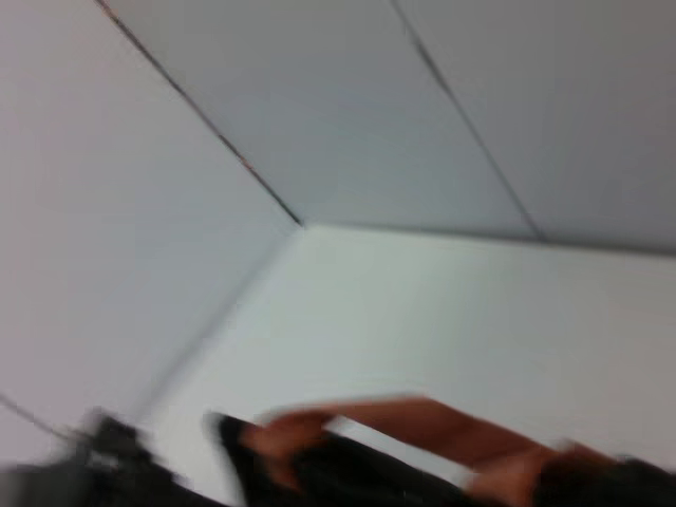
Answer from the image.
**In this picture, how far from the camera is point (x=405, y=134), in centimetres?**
Approximately 59.1 centimetres.

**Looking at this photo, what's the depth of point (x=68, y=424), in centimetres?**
Its depth is about 78.4 centimetres.

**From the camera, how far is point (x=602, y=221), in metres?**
I'd say 0.513 metres.

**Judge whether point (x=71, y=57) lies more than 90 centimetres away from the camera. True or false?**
false

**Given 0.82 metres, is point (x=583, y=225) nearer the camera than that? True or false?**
true

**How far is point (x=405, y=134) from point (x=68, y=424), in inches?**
The distance is about 21.2 inches.

